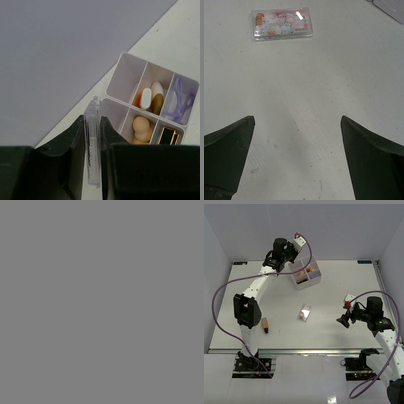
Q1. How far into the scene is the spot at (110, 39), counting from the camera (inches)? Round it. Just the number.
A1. 16

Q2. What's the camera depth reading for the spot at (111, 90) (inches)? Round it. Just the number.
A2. 12

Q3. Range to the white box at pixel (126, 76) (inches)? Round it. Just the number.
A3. 14

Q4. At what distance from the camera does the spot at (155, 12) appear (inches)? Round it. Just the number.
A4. 17

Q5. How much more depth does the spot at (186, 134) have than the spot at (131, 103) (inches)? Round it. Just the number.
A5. 2

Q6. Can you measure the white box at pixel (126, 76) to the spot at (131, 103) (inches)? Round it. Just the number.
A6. 3

